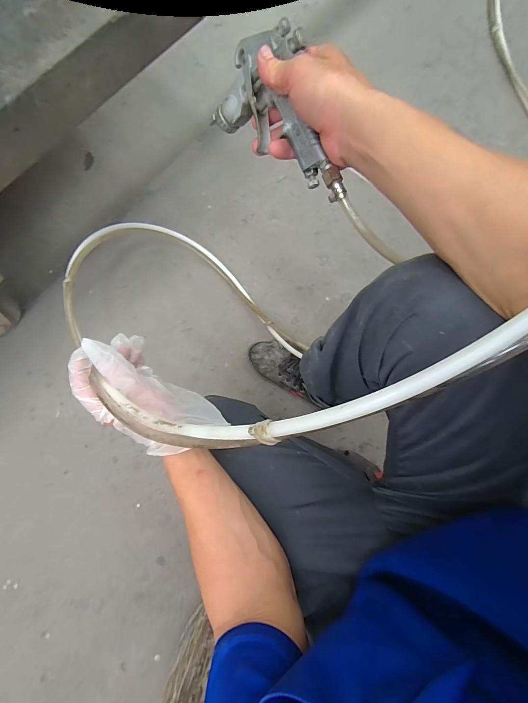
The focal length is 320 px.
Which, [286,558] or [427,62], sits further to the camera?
[427,62]

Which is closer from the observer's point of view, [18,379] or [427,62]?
[18,379]

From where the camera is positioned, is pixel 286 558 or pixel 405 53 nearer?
pixel 286 558

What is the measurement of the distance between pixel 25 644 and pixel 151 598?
286 mm

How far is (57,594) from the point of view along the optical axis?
69.5 cm

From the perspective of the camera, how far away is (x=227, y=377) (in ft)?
2.425

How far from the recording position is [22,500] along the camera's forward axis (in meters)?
0.716

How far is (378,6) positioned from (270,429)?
1.176m

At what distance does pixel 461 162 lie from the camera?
0.736 feet

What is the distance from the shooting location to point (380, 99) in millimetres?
246

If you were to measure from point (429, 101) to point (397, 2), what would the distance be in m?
0.281

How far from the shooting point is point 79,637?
2.257ft

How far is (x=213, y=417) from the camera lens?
0.406m

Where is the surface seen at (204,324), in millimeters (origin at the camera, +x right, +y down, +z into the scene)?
(-138, -62, 742)

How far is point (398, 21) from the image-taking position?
823 millimetres

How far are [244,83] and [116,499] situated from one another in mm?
776

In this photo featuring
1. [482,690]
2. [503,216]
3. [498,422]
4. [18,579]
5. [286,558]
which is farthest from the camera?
[18,579]

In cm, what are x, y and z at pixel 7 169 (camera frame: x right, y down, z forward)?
(-34.6, -24.5, 43.1)

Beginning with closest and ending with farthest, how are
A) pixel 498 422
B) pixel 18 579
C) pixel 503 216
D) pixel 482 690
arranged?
pixel 482 690 → pixel 503 216 → pixel 498 422 → pixel 18 579

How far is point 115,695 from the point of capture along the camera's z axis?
0.669 m

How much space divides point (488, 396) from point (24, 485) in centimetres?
89.3

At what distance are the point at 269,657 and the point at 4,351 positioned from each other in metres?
0.809

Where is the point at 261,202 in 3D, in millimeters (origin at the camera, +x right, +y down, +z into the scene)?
(-5, -355, 759)
